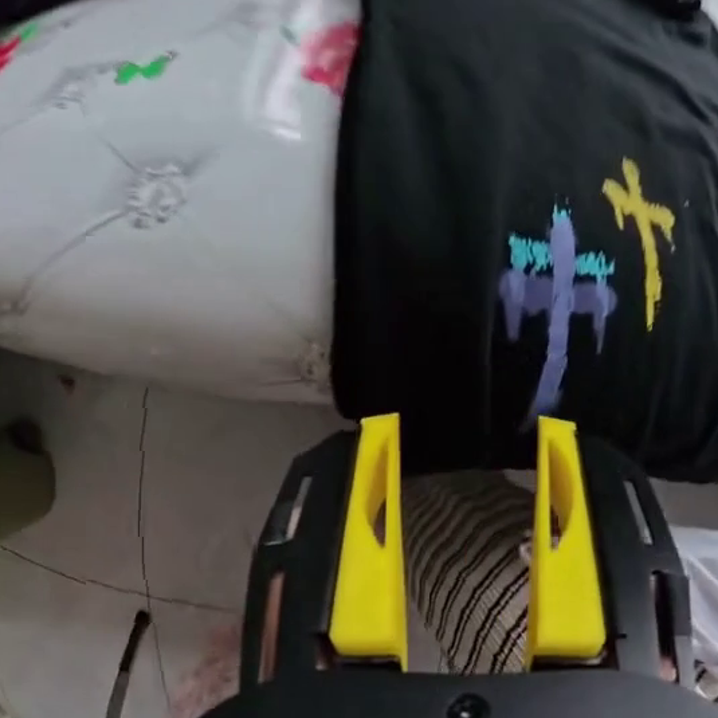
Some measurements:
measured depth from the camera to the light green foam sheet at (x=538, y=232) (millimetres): not in the image
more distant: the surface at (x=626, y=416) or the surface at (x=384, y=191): surface at (x=626, y=416)
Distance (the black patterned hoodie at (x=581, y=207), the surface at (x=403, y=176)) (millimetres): 99
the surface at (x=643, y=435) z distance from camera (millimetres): 193
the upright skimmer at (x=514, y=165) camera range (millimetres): not in the image
